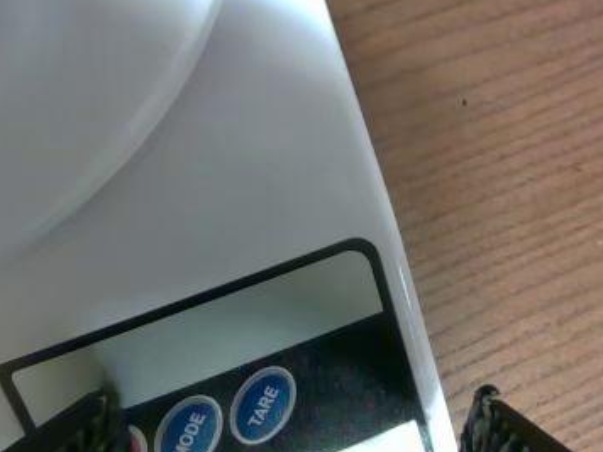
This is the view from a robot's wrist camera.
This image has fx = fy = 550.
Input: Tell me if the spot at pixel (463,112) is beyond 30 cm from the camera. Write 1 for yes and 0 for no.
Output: 0
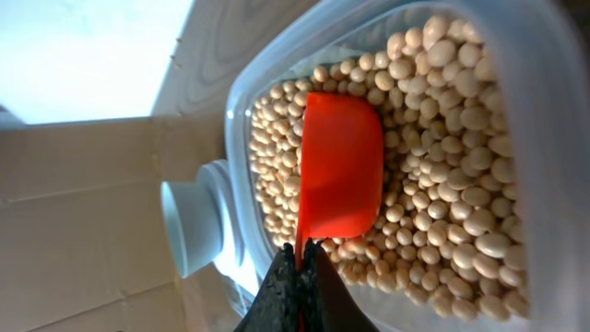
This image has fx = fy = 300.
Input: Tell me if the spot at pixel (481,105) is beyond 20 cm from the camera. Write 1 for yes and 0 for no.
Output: 0
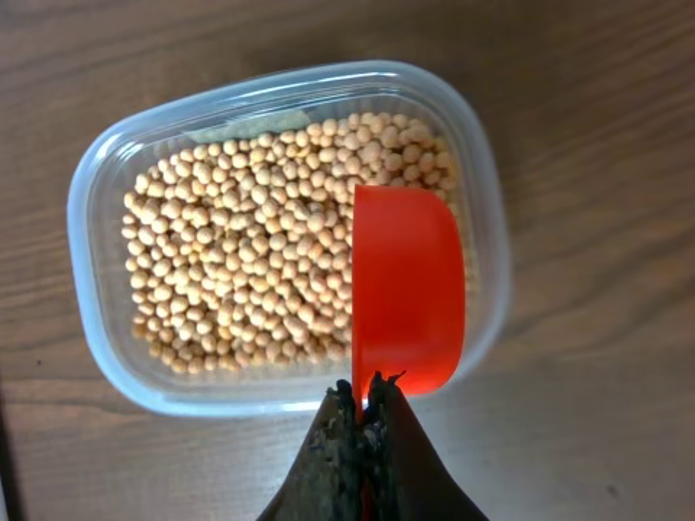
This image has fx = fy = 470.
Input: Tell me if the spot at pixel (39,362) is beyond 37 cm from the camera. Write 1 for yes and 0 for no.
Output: 0
